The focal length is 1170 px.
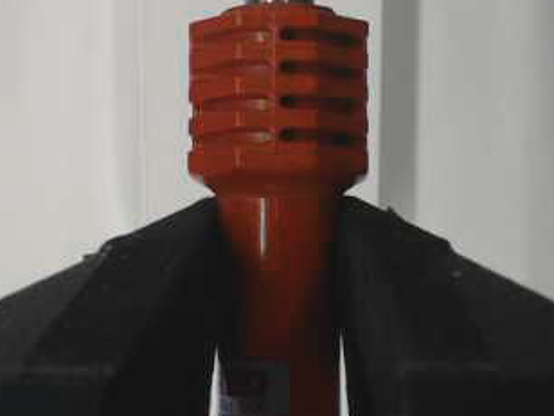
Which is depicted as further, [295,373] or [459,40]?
[459,40]

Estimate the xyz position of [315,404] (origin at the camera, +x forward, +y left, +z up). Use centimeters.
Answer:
(15.2, -0.5, -2.5)

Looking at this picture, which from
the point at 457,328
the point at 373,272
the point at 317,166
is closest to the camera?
the point at 457,328

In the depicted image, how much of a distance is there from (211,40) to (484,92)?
0.486 ft

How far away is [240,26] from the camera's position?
14.9 centimetres

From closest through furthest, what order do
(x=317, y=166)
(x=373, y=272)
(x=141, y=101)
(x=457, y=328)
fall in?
1. (x=457, y=328)
2. (x=373, y=272)
3. (x=317, y=166)
4. (x=141, y=101)

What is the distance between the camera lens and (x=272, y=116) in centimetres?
14.7

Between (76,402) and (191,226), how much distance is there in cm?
5.9

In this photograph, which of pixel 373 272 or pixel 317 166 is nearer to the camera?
pixel 373 272

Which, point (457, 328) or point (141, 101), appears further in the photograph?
point (141, 101)

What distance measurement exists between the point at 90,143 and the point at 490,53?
0.327 feet

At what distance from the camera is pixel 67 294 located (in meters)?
0.10

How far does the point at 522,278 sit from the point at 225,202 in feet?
0.54

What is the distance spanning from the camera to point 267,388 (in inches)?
5.94

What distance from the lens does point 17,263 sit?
28.3 centimetres

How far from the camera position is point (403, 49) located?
28.3cm

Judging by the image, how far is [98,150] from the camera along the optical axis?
27.9cm

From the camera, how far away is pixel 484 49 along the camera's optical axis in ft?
0.94

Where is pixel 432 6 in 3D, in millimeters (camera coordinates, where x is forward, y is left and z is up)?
(281, -38, 49)

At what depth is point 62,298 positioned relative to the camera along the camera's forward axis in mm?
104

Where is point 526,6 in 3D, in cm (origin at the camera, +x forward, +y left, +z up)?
(28.4, -6.1, 4.9)

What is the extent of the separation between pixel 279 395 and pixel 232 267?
0.02m
